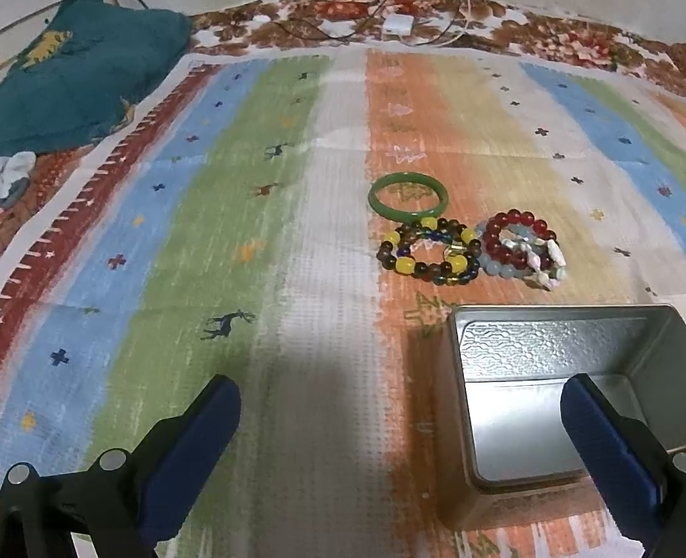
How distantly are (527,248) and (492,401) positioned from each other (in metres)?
0.13

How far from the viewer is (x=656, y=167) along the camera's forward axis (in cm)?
40.1

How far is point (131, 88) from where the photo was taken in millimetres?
565

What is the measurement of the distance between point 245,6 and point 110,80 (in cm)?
57.8

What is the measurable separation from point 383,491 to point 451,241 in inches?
8.09

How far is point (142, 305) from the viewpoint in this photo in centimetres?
27.8

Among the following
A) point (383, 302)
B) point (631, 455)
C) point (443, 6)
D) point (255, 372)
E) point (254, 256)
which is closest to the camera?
point (631, 455)

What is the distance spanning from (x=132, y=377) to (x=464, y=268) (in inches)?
9.87

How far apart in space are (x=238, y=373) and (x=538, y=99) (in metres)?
0.60

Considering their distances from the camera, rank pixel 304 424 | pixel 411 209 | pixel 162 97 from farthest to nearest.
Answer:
pixel 162 97 > pixel 411 209 > pixel 304 424

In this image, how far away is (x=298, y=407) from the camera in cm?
21.6

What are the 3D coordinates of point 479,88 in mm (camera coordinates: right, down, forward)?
(214, -311, 561)

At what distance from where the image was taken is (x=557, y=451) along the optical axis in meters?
0.18

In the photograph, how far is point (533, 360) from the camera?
0.20m

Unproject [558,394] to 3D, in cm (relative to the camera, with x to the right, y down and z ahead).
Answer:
(12.9, 7.2, 20.8)

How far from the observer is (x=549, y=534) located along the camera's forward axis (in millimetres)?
151

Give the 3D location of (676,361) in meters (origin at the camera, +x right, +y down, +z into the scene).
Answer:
(0.185, 0.049, 0.160)

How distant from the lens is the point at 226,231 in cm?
33.5

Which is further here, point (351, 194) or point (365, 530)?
point (351, 194)

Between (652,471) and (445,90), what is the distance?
600 mm

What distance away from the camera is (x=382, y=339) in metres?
0.25

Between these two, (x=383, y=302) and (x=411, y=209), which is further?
(x=411, y=209)

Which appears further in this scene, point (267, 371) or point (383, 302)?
point (383, 302)
